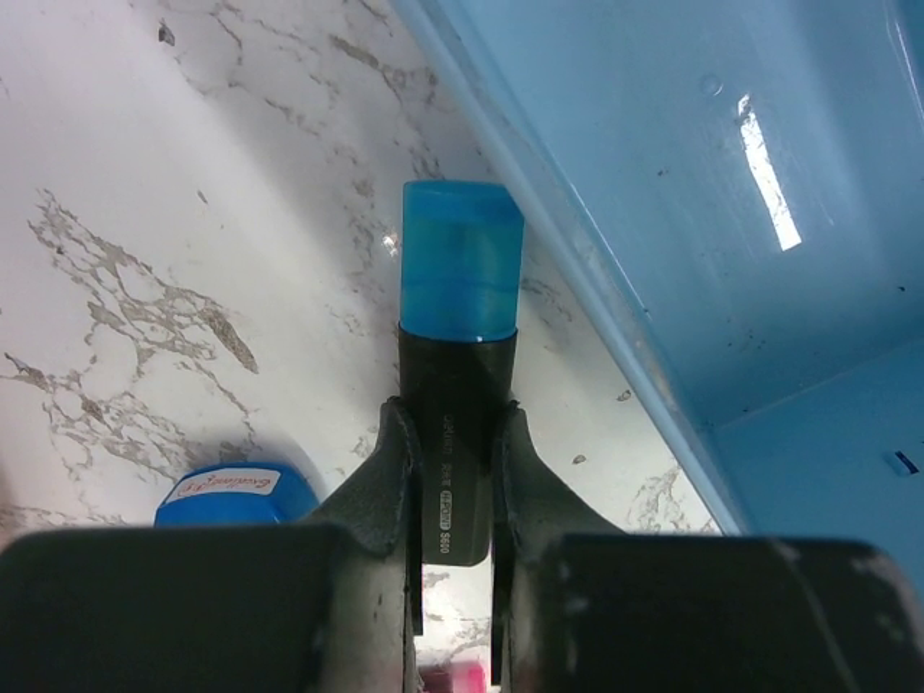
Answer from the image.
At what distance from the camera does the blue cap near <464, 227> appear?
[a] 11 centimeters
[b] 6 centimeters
[a]
